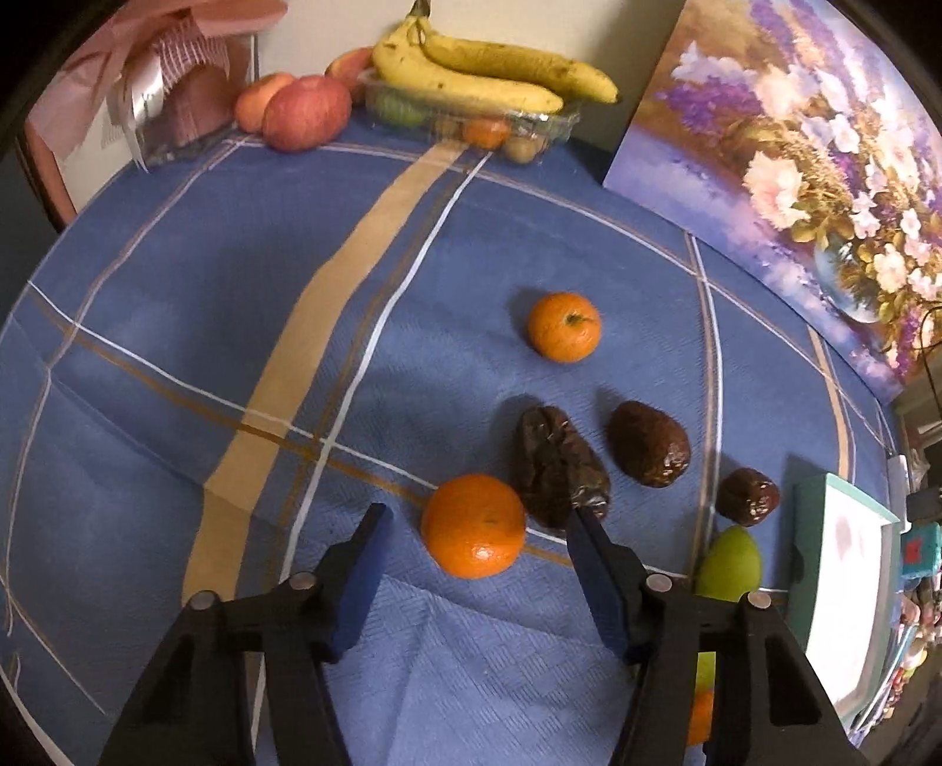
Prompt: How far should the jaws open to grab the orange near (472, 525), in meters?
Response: About 0.038 meters.

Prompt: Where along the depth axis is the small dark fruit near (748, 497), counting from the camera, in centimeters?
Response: About 14.8 centimeters.

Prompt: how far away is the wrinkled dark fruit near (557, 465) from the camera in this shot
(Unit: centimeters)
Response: About 13.4 centimeters.

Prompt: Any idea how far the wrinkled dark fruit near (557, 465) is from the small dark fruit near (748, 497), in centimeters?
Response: About 11.8 centimeters.

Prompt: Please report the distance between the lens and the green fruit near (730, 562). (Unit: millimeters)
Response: About 129 millimeters.

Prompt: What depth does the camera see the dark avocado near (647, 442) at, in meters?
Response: About 0.146 meters.

